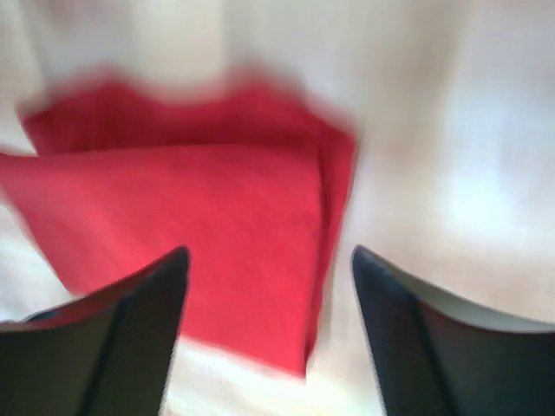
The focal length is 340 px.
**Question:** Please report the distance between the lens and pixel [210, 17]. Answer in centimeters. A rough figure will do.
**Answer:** ~21 centimetres.

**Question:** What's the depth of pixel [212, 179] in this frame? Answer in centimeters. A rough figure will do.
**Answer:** ~24 centimetres.

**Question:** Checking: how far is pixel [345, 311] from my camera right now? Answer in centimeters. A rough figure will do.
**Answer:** ~27 centimetres.

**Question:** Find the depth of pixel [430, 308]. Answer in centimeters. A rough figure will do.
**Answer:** ~8 centimetres.

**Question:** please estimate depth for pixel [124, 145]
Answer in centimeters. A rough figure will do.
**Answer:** ~28 centimetres.

